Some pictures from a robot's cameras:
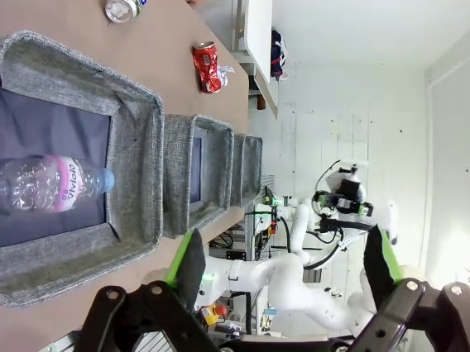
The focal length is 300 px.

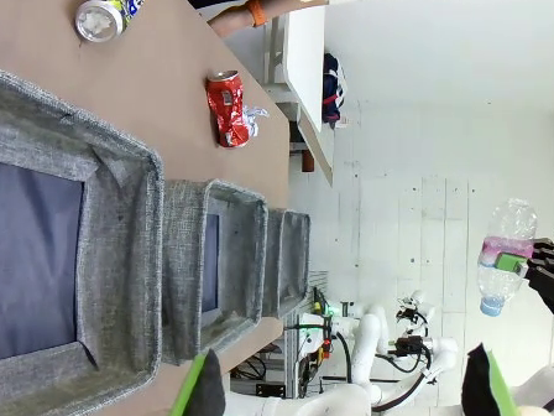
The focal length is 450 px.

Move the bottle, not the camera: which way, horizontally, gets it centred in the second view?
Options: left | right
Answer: left
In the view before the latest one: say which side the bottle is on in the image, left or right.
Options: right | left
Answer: left
